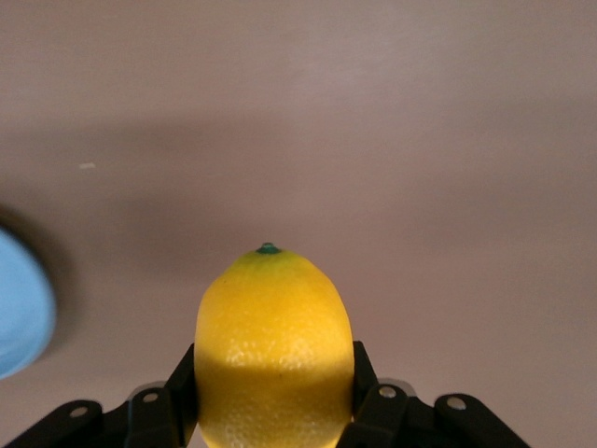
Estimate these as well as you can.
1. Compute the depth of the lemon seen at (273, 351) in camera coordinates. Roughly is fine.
4 inches.
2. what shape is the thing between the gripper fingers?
Rounded oval
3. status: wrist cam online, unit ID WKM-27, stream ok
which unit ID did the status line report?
WKM-27
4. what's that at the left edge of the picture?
It's a light blue object with a rounded edge, only partly in view.
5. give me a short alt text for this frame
A robot gripper holding a lemon above a plain brownish-pink surface.
